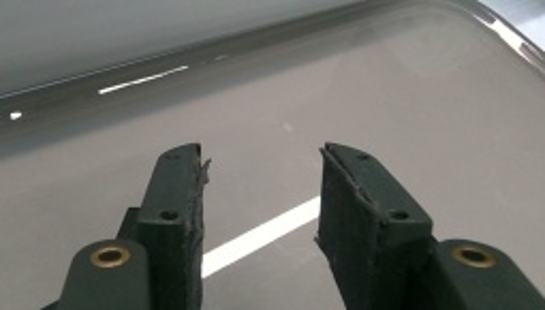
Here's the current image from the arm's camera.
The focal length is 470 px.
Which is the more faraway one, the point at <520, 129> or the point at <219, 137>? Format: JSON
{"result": "point at <520, 129>"}
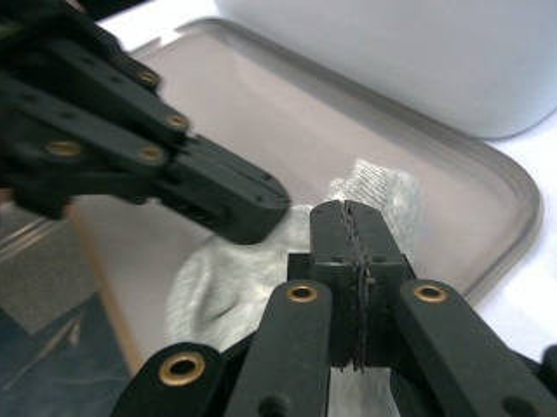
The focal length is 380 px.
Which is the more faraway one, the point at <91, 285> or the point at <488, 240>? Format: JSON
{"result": "point at <91, 285>"}
